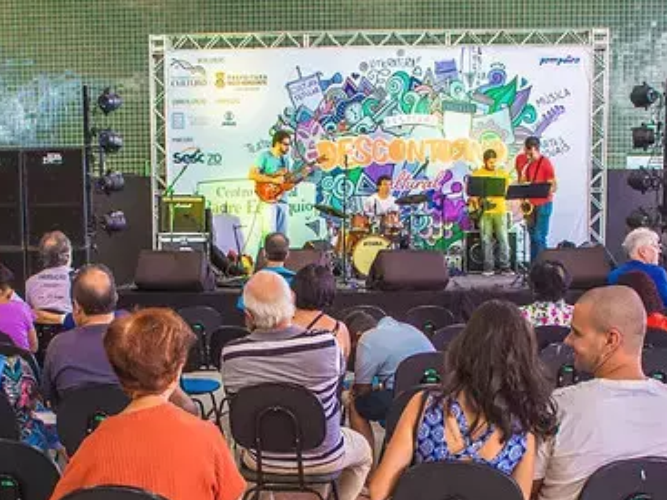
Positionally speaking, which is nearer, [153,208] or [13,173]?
[13,173]

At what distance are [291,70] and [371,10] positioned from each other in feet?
6.03

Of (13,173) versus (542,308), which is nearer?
(542,308)

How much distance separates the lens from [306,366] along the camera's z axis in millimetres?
3809

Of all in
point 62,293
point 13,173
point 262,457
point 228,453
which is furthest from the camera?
point 13,173

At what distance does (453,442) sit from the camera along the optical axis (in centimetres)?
271

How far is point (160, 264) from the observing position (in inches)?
357

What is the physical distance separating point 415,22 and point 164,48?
3589 millimetres

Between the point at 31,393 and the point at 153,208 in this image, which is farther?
the point at 153,208

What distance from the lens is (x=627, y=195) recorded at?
13894 millimetres

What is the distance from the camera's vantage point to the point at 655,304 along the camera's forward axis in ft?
19.4

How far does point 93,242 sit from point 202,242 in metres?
1.47

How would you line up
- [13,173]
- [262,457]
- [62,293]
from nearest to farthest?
[262,457] → [62,293] → [13,173]

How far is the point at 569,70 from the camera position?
1307cm

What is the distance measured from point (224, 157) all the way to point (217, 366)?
7055 mm

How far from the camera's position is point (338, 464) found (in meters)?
3.83

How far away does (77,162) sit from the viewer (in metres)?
10.3

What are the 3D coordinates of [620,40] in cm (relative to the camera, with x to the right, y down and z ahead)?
(404, -292, 1430)

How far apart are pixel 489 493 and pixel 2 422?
204cm

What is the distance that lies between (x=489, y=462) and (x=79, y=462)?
1120 millimetres

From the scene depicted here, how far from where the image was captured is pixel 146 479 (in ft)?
7.30

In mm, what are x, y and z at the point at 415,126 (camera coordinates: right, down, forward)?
(1075, -1621, 13248)

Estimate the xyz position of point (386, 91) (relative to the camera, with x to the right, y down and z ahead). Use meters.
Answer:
(0.69, -2.09, 13.35)
